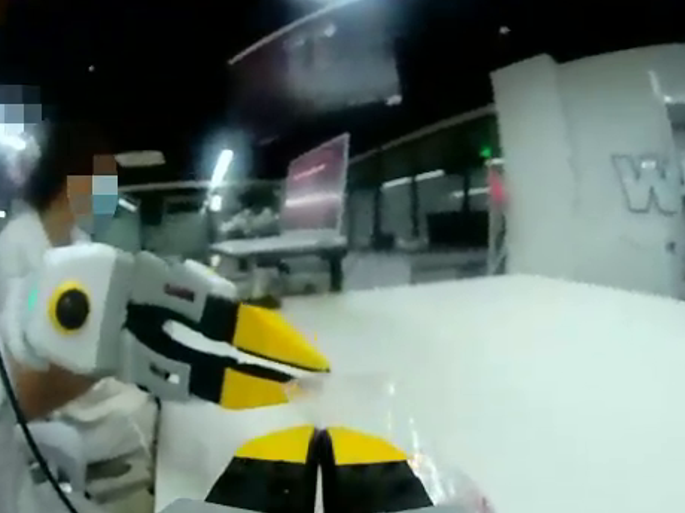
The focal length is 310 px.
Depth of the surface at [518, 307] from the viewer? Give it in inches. around 23.3 inches
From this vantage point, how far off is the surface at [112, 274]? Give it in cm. around 13.2 centimeters
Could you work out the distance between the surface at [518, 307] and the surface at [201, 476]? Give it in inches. around 25.5 inches
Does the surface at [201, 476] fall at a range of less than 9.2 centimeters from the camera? no
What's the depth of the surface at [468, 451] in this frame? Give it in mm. around 174 millimeters
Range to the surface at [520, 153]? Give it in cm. around 267.0 centimeters
